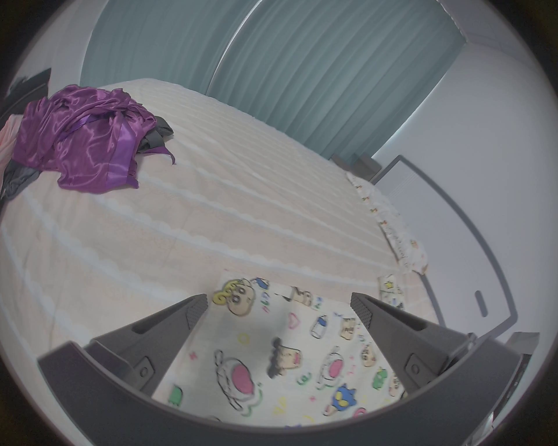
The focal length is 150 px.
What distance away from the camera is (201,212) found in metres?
0.217

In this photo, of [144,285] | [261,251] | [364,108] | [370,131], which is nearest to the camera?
[144,285]

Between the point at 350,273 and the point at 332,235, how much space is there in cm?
10.8

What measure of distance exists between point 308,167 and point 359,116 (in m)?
1.018

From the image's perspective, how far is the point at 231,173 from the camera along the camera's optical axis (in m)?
0.322

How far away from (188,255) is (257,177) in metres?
0.258

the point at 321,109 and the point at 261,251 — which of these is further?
the point at 321,109

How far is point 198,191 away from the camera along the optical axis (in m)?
0.238

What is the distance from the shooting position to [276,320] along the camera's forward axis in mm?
156

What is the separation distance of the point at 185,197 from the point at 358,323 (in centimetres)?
36.9

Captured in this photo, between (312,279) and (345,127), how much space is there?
146.0 cm

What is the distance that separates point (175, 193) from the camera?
0.210m

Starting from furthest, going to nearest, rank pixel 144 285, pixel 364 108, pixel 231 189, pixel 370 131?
pixel 370 131 → pixel 364 108 → pixel 231 189 → pixel 144 285

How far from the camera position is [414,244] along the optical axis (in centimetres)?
55.9

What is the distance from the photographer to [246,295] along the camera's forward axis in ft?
0.508

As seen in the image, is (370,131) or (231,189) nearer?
(231,189)

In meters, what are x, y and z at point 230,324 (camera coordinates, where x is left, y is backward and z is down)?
(0.049, -0.132, 0.104)

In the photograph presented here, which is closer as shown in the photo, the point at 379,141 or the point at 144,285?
the point at 144,285

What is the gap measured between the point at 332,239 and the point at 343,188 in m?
0.505

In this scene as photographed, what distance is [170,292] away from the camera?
13.0 cm

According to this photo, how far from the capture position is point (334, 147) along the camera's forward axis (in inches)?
52.66

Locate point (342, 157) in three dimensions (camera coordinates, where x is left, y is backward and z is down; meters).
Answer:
(-0.673, -1.429, -0.683)

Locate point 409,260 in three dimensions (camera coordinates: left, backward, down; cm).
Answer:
(-56.3, -50.7, 16.0)
